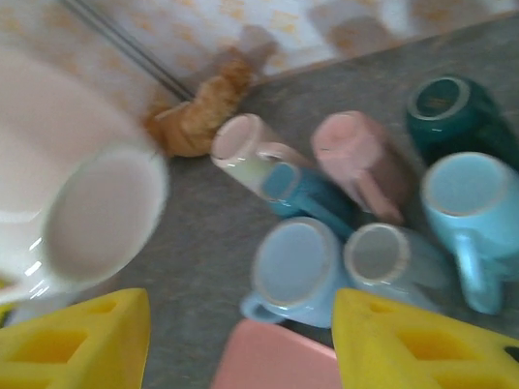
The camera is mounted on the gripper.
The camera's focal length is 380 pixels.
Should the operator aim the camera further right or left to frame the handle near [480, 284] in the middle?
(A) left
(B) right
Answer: (B) right
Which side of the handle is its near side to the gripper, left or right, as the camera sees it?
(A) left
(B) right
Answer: (A) left
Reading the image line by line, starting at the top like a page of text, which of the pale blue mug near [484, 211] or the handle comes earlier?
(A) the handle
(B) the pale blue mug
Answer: (B) the pale blue mug
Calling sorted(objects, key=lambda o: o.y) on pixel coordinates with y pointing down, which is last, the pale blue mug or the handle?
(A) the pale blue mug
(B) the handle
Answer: (B) the handle
